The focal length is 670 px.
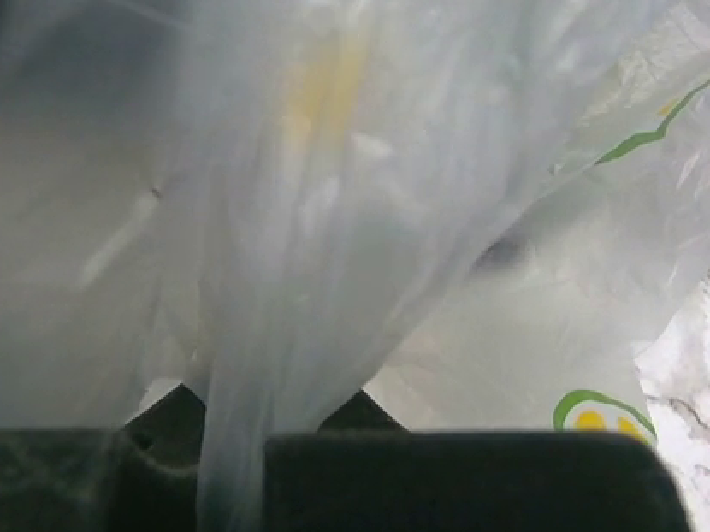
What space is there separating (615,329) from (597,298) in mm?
14

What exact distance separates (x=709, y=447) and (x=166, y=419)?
268mm

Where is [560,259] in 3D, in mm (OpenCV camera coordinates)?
(85, -3, 285)

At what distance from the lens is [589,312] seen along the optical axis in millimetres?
288

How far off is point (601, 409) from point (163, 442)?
0.792ft

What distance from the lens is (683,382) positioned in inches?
11.33

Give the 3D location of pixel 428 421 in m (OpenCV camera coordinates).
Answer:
(0.029, 0.061, 0.273)

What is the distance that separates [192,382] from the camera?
0.326 feet

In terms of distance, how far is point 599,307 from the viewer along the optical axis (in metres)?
0.289

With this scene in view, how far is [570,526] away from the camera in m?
0.032

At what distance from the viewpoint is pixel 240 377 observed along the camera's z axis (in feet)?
0.332

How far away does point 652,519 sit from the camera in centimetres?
3.3

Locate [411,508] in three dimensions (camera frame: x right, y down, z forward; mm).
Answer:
(3, 11, 32)

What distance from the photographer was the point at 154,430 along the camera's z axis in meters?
0.080

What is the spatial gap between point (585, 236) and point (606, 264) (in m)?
0.015

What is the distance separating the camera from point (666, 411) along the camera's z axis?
28.5 centimetres
